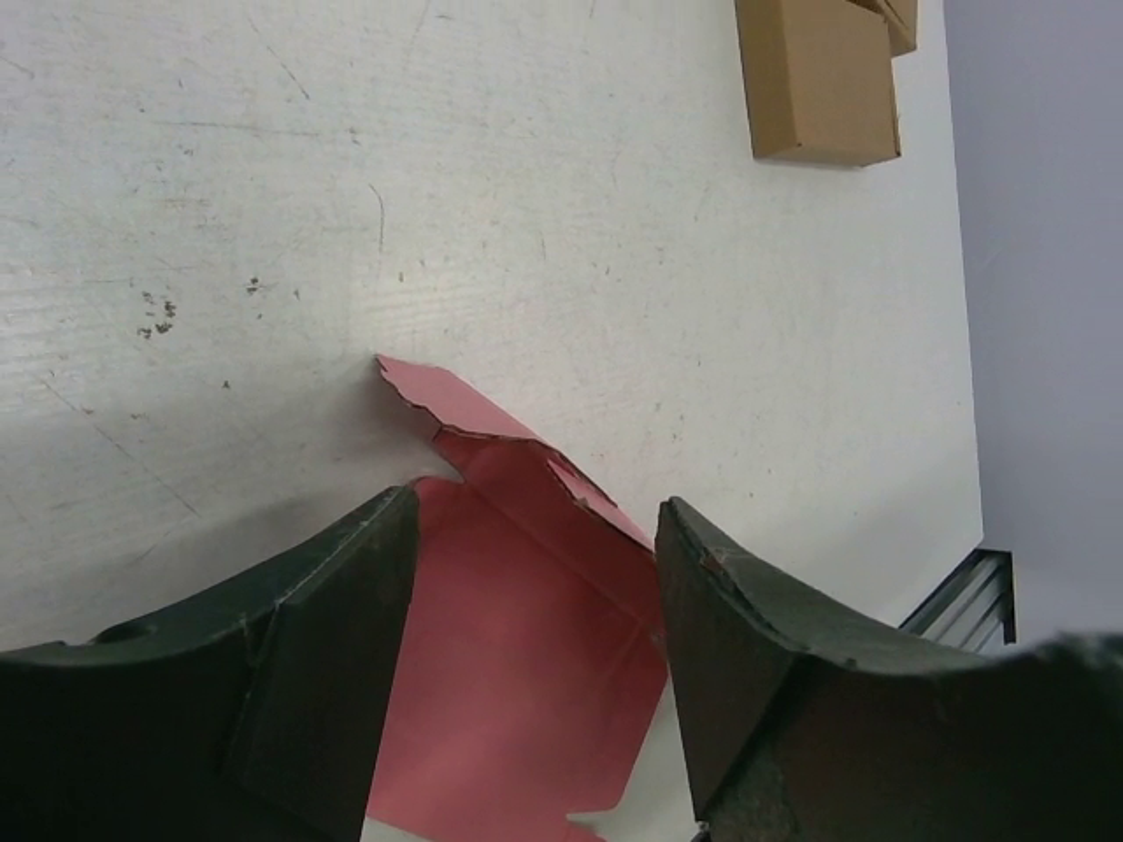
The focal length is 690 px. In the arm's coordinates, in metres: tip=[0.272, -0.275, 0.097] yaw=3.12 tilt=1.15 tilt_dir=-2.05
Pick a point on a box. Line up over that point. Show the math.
Box: at (816, 60)
Going straight down, the gripper lands at: (354, 497)
Error right in the picture: about 0.233 m
Error up in the picture: about 0.226 m
Picture right, in the arm's axes = (cos(yaw), sin(yaw)) = (cos(3.12), sin(3.12)) = (-1.000, 0.022)
Picture up, in the arm's axes = (-sin(yaw), cos(yaw)) = (-0.022, -1.000)
Move = error right * picture right + error up * picture up = 0.233 * (-1.000, 0.022) + 0.226 * (-0.022, -1.000) = (-0.238, -0.221) m
Goal = tip + move = (0.272, -0.275) + (-0.238, -0.221) = (0.034, -0.496) m
Length of the move = sqrt((-0.238)^2 + (-0.221)^2) = 0.325 m
Lined up already (within 0.02 m)? 0.325 >= 0.02, so no
